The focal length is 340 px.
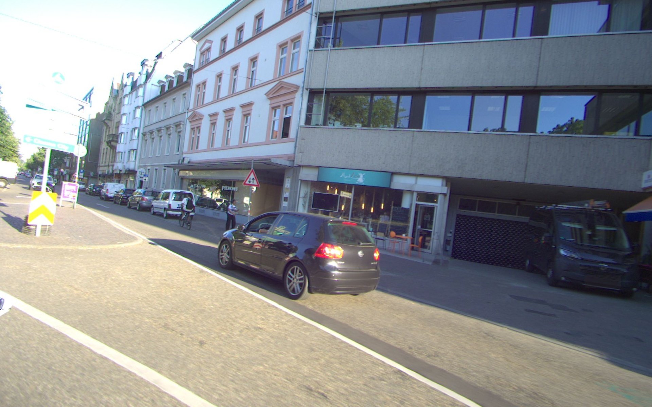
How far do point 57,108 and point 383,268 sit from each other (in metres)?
8.23

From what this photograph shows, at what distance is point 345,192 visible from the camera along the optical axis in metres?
17.3

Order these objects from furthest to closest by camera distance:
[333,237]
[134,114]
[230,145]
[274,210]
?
1. [134,114]
2. [230,145]
3. [274,210]
4. [333,237]

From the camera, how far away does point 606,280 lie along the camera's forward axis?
9.13 metres

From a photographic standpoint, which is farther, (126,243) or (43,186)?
(43,186)

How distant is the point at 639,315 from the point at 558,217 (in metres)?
4.08

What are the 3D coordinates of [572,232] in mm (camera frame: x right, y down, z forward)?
(8333, 657, 11391)

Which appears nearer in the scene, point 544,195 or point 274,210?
point 544,195

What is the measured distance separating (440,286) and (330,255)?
16.0 feet

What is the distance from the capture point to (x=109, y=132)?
5948 centimetres

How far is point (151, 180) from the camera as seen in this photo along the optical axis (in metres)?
38.0

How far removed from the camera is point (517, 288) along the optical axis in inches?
375

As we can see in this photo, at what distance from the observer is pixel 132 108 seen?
4717cm

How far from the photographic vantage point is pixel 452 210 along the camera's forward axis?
17.8 metres

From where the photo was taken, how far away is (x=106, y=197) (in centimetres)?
3291

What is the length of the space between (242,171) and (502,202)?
51.1 feet

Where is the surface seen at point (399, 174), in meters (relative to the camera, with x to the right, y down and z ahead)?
(3.46, -1.74, 16.02)

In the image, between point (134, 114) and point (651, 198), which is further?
point (134, 114)

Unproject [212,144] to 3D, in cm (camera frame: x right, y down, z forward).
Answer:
(-951, -538, 2761)

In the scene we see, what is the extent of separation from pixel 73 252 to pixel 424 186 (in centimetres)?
1313

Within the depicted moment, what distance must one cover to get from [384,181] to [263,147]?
8838 mm

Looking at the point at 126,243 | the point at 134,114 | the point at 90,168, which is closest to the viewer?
the point at 126,243

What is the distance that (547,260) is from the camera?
10967mm
